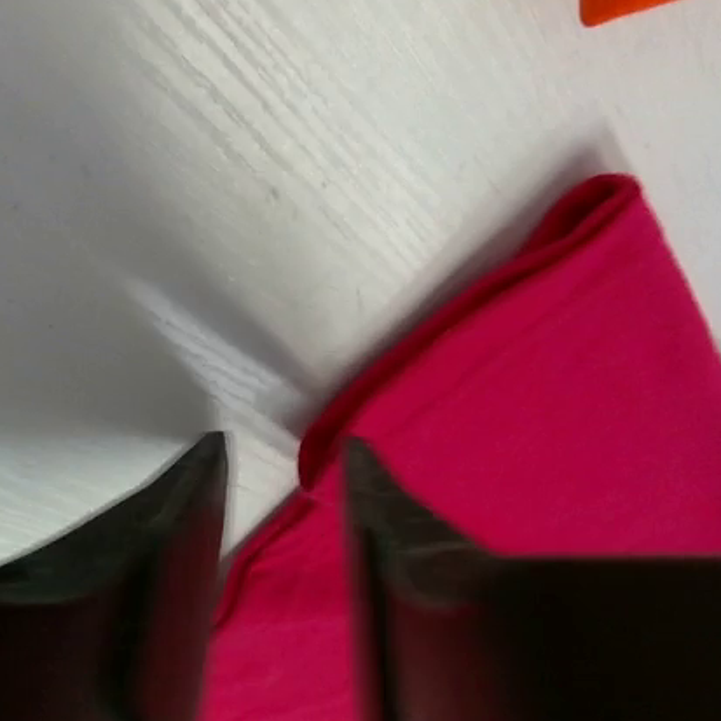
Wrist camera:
Query: Horizontal alignment with the red cloth at column 563, row 411 requires moving which way, left or right?
Result: right
Query: Along the approach vector, what's the offset from the TCP to the red cloth at column 563, row 411?
Result: 1.4 inches
